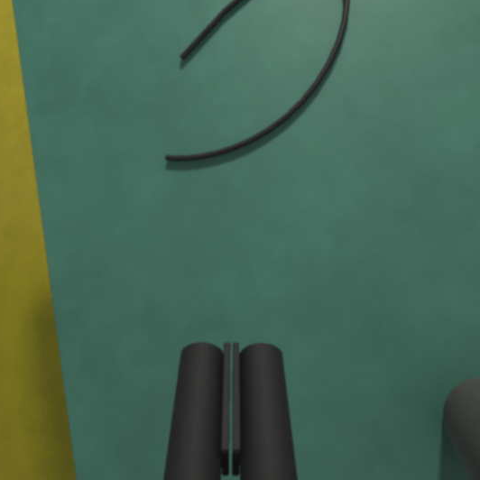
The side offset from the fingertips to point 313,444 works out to 5.7 centimeters to the right.
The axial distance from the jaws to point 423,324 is 9.8 centimeters.
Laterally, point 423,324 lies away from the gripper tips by 12.9 centimeters to the right.
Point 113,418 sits 27.9 centimeters from the camera.
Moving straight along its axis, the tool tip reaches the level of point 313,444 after 5.1 centimeters.
